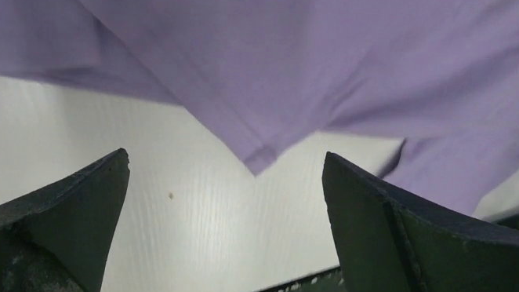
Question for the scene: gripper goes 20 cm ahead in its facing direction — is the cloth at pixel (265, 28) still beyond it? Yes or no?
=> no
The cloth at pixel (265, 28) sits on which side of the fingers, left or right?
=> right
